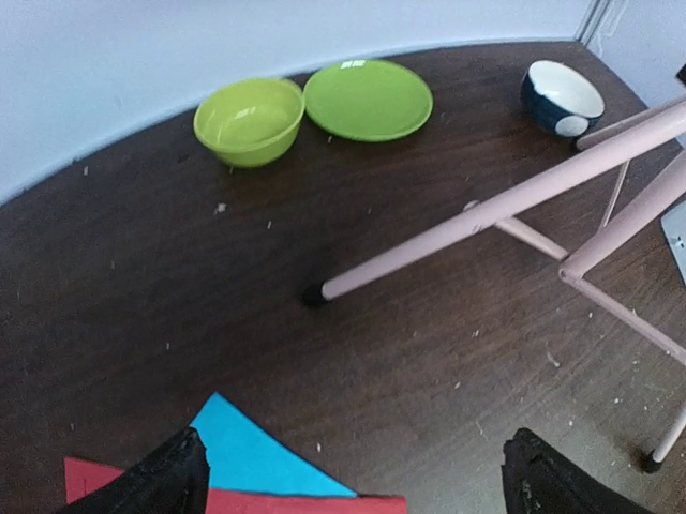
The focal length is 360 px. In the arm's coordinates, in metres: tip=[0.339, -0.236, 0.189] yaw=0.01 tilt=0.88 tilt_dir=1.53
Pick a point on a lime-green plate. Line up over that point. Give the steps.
Lime-green plate: at (362, 101)
Spot straight below the gripper: (341, 440)
Error right in the picture ≈ 0.017 m
Error up in the picture ≈ 0.361 m
Picture right, in the arm's axes = (cos(yaw), sin(yaw)) = (cos(0.01), sin(0.01)) = (1.000, 0.010)
Picture up, in the arm's axes = (-sin(yaw), cos(yaw)) = (-0.010, 1.000)
Move = error right × picture right + error up × picture up = 0.017 × (1.000, 0.010) + 0.361 × (-0.010, 1.000) = (0.013, 0.361) m
New position = tip + move = (0.339, -0.236) + (0.013, 0.361) = (0.352, 0.125) m
Length of the move = √(0.013² + 0.361²) = 0.361 m
Already lined up (within 0.02 m)? 0.361 ≥ 0.02, so no
